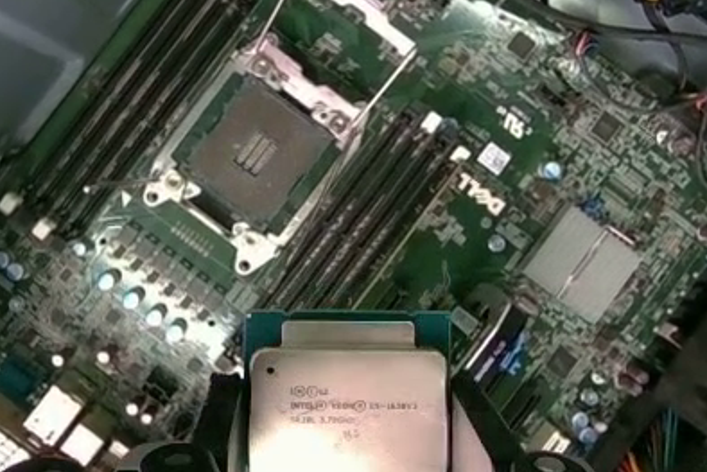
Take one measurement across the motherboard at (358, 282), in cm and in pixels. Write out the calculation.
True size ≈ 30.4 cm
Opposite edges: (85, 75), (582, 453)
Size in the image = sqrt((582 - 85)^2 + (453 - 75)^2) = 624 px
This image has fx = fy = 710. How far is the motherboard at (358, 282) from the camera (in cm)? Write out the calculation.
Distance from the camera = focal length * true size / size in the image = 710 * 30.4 / 624 = 34.6 cm
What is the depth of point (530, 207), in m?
0.35
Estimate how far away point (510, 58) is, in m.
0.35
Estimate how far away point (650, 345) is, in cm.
34.8
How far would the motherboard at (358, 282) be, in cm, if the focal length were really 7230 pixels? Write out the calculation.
Distance from the camera = focal length * true size / size in the image = 7230 * 30.4 / 624 = 352.2 cm
